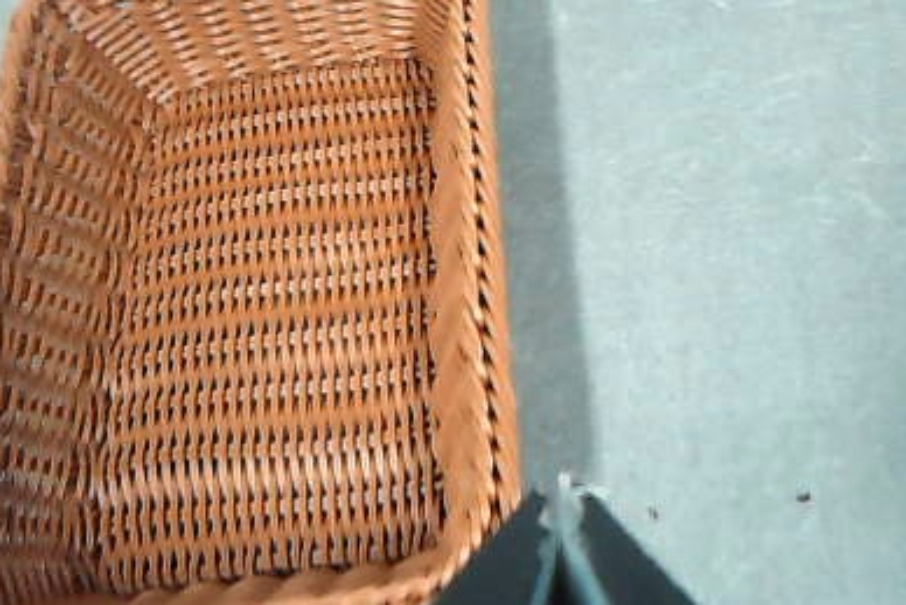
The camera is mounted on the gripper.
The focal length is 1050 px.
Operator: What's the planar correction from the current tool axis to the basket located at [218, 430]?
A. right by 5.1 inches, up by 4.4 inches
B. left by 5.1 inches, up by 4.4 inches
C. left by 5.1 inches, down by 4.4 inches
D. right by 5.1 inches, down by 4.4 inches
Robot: C
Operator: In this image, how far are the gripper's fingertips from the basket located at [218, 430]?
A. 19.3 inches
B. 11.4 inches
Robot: B
